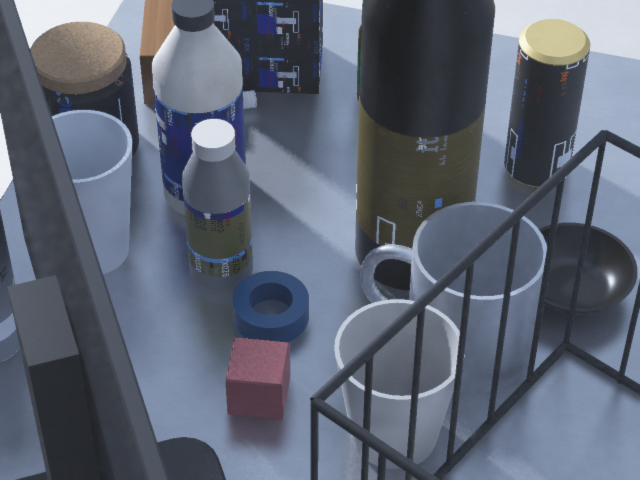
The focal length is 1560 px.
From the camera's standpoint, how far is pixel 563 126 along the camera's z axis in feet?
3.92

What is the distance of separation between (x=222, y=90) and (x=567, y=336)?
0.30 m

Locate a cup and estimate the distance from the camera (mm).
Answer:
(399, 376), 1076 mm

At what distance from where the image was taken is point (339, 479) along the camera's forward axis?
3.441 feet

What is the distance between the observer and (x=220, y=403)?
1.09 m

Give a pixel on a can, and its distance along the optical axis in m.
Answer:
[545, 99], 1.173 m

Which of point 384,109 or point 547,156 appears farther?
point 547,156

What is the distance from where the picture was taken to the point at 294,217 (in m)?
1.22

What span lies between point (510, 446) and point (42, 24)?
6.351ft

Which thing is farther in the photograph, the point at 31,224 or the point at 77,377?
the point at 31,224

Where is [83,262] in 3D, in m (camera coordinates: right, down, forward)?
(-0.097, 0.009, 0.643)

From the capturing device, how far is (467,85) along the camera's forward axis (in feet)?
3.39

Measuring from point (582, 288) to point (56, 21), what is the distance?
1844 mm

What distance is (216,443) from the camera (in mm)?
1069

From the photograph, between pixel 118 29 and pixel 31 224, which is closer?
pixel 31 224

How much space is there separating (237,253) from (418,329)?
280 millimetres

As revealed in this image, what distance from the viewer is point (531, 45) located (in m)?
1.16

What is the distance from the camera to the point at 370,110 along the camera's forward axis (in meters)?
1.06

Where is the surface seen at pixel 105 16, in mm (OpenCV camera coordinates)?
(-390, -406, 2836)
